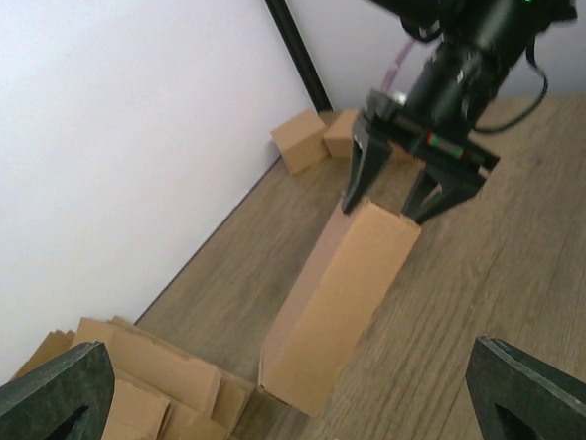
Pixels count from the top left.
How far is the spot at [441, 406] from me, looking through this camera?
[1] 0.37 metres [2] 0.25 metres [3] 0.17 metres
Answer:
[1]
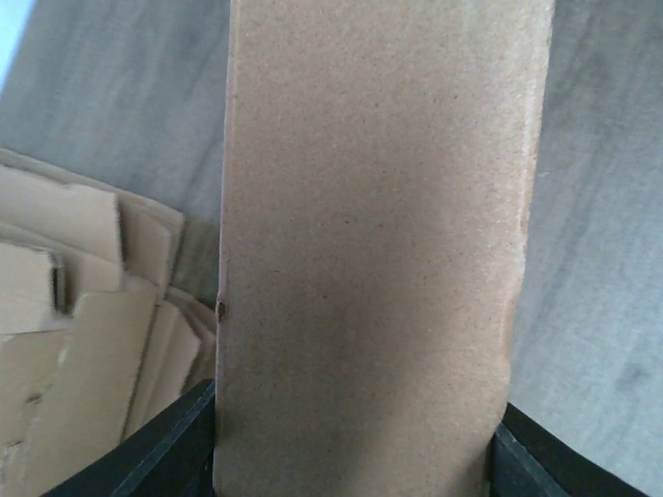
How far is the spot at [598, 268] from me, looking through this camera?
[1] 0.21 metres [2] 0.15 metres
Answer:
[1]
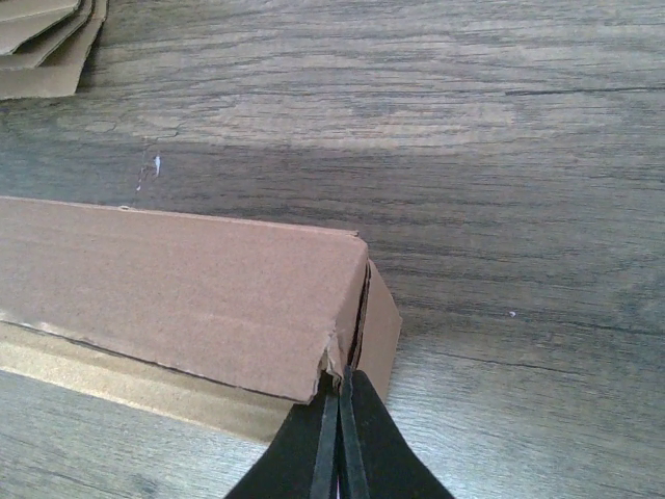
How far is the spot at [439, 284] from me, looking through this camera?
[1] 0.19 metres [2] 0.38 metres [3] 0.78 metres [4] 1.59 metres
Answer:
[1]
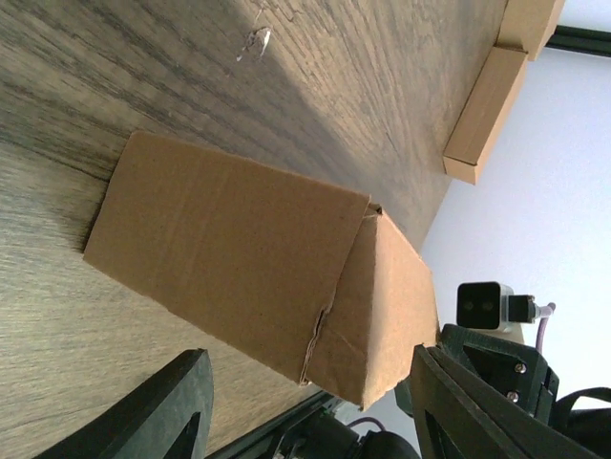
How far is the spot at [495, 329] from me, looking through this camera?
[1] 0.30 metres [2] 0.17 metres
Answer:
[1]
